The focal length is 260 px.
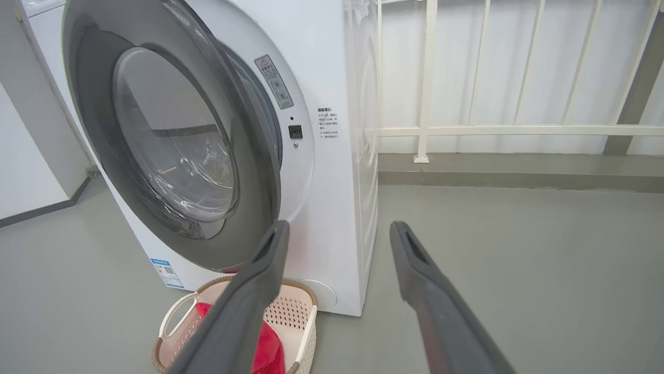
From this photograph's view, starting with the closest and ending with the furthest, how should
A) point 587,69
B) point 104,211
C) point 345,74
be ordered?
point 345,74
point 587,69
point 104,211

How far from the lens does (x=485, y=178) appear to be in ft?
3.786

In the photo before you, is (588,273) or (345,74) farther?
(588,273)

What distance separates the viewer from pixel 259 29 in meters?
0.362

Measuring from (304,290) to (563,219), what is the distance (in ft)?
3.251

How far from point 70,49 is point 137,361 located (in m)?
0.667

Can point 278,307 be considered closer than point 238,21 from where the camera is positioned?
No

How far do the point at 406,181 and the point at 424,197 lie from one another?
14.7 centimetres

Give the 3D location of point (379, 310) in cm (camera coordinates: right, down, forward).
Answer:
(12.9, 26.9, 66.3)

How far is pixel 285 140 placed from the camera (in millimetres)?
450

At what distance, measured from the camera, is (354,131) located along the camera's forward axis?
0.425 m

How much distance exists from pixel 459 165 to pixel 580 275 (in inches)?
26.80

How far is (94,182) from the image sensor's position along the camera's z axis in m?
1.787

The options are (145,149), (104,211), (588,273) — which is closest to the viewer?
(145,149)

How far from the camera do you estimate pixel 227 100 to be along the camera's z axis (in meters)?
0.295

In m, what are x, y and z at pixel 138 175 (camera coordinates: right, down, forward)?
(-0.409, -0.069, 0.536)

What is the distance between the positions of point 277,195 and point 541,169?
1280mm

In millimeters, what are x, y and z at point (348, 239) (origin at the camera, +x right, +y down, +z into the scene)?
(36, 63, 505)

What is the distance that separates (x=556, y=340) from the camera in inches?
21.26

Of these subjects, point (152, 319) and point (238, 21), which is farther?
point (152, 319)

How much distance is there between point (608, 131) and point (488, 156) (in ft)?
1.585

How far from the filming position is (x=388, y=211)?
1076 millimetres

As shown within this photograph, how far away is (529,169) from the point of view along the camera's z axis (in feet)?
3.684
